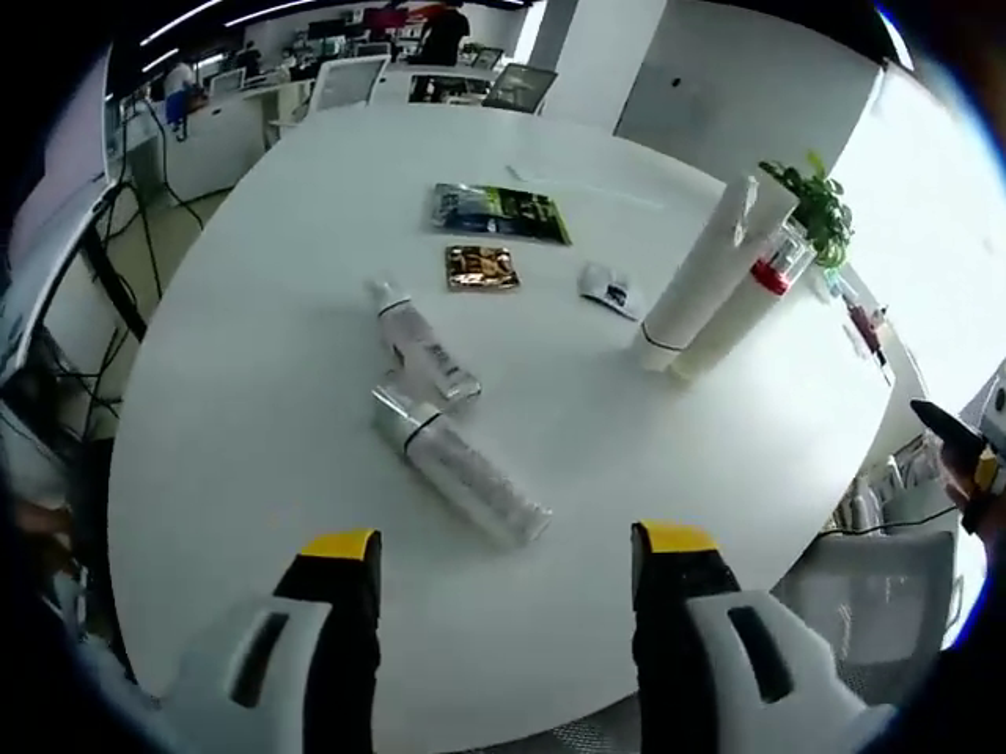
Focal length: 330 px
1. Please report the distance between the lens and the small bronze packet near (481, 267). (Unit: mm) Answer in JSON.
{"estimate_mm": 287}
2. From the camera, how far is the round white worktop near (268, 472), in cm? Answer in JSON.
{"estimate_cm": 15.6}
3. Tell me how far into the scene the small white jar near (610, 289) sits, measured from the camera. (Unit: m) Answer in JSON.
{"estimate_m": 0.311}
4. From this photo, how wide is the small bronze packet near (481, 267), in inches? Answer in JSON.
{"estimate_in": 2.4}
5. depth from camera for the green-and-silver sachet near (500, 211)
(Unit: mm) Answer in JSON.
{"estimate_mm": 351}
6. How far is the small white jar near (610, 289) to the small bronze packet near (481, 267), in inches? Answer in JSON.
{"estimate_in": 5.1}
